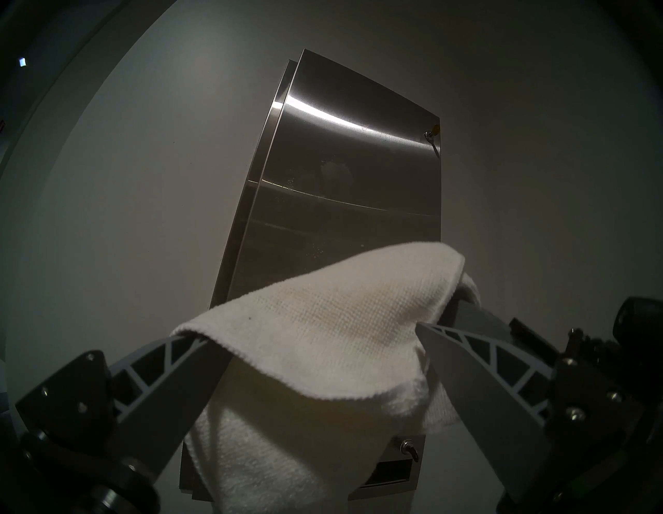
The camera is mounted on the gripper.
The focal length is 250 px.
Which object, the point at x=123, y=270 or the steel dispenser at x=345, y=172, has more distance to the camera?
The steel dispenser at x=345, y=172
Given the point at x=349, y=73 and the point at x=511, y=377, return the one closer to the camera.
The point at x=511, y=377
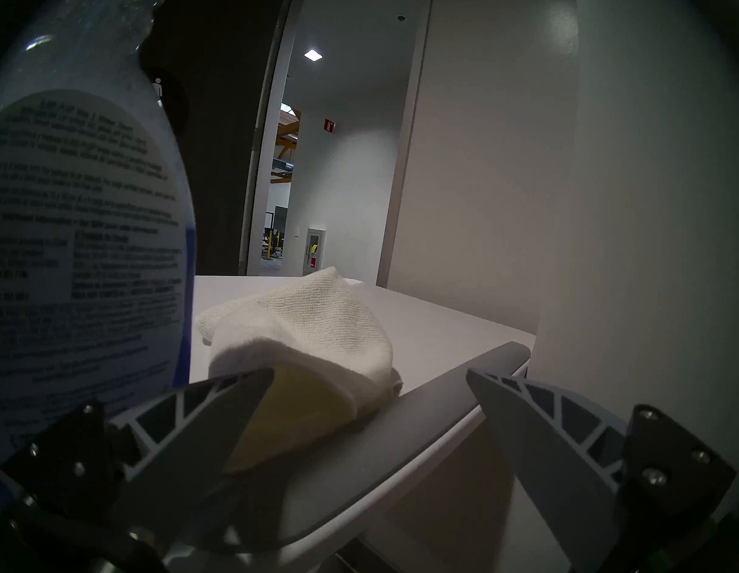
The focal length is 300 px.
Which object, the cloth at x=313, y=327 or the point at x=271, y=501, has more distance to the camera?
The cloth at x=313, y=327
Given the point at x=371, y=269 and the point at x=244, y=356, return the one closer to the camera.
The point at x=244, y=356
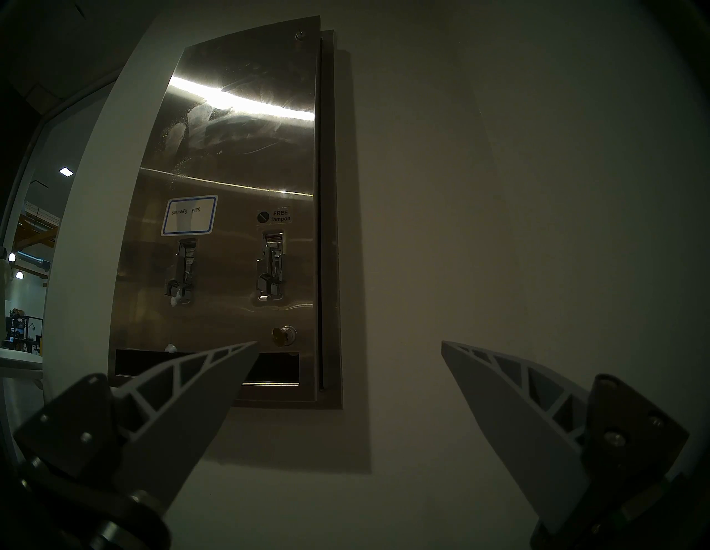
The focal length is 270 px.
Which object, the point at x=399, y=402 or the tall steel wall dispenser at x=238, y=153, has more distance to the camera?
The tall steel wall dispenser at x=238, y=153
